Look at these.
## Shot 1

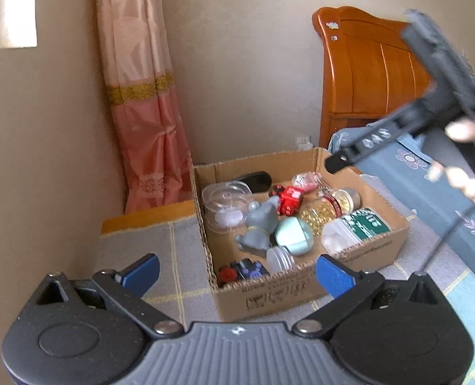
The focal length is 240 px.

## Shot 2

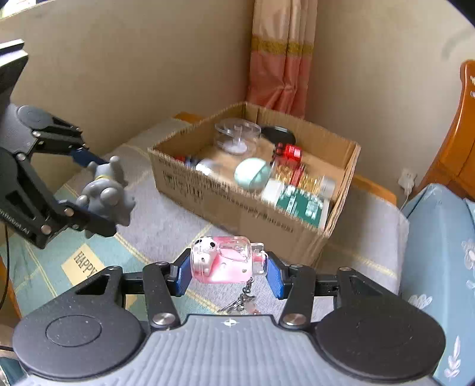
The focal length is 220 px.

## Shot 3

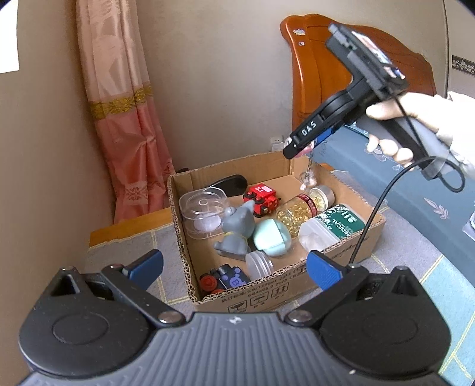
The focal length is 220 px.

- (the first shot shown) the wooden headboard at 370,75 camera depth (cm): 94.0
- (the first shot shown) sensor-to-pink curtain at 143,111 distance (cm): 66.4
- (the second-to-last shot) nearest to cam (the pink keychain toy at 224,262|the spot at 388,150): pink keychain toy at 224,262
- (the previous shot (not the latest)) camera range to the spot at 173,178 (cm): 28.3
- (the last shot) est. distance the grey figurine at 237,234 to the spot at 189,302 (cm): 10.7
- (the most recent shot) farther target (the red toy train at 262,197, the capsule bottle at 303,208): red toy train
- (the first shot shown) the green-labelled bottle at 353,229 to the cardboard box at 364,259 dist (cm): 4.5
